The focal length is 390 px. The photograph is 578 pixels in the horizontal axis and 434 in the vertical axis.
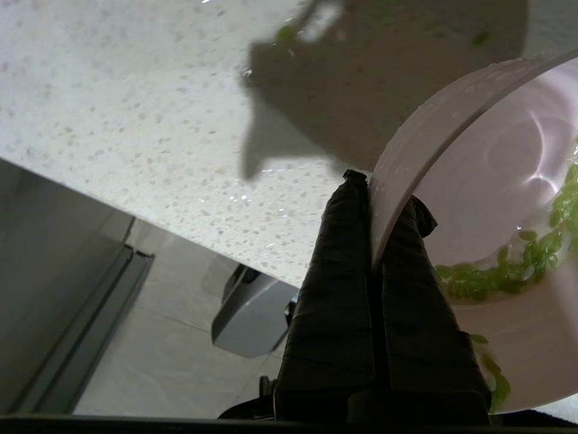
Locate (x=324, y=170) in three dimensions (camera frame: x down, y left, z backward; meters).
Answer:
(-0.024, -0.019, -0.208)

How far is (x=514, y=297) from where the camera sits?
0.521ft

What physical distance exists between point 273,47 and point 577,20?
143mm

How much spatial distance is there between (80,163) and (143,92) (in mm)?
50

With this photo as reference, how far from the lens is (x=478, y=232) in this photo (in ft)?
0.531

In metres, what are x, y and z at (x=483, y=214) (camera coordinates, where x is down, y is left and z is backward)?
(-0.001, -0.083, -0.159)

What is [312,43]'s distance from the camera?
177mm

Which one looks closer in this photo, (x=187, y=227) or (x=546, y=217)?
(x=546, y=217)

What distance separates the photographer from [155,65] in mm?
180

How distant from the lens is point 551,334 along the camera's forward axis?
5.85 inches

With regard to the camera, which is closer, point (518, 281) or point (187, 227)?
point (518, 281)

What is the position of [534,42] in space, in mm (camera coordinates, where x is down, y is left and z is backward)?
(-83, -117, -177)

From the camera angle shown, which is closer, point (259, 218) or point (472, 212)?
point (472, 212)

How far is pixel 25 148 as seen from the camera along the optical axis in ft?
0.653

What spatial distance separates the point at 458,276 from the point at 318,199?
0.085 m

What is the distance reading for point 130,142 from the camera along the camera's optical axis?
0.198 meters

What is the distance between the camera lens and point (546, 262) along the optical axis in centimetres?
15.6

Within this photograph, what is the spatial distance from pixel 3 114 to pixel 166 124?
0.071 metres

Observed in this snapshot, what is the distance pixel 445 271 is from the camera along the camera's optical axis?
0.541 ft

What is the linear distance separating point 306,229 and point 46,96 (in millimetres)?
139

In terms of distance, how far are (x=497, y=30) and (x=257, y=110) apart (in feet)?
0.387
